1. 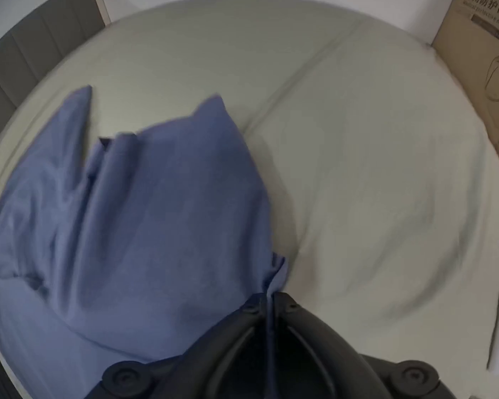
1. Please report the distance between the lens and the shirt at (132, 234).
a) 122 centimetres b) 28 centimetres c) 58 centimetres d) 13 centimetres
d) 13 centimetres
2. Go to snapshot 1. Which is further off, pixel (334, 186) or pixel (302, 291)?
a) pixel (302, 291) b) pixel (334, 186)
b) pixel (334, 186)
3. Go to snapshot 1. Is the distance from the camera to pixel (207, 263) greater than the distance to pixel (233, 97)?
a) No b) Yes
a) No
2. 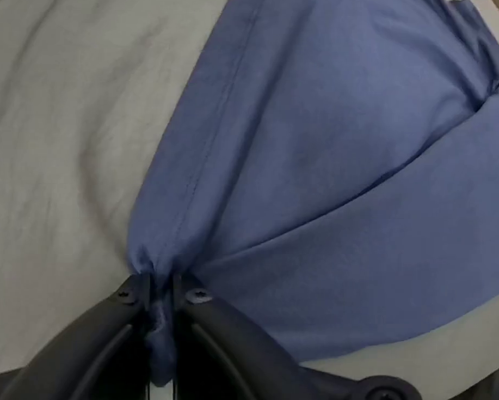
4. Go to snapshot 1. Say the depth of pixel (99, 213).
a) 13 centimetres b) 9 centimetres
a) 13 centimetres
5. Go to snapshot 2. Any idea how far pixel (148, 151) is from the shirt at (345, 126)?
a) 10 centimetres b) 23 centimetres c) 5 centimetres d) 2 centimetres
a) 10 centimetres
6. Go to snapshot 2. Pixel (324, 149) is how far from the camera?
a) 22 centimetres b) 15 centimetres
b) 15 centimetres
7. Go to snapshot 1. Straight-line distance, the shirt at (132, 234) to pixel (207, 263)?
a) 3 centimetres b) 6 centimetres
b) 6 centimetres
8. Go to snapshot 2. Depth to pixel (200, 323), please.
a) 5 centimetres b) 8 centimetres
b) 8 centimetres
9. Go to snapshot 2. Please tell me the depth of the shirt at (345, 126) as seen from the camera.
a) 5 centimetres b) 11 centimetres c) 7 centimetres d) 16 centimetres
d) 16 centimetres
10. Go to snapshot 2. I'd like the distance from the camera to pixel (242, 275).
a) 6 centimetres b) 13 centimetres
b) 13 centimetres
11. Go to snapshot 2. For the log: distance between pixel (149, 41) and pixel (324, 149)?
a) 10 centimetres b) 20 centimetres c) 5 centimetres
a) 10 centimetres
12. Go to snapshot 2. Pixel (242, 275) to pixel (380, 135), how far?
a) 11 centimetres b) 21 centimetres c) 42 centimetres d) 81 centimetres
a) 11 centimetres
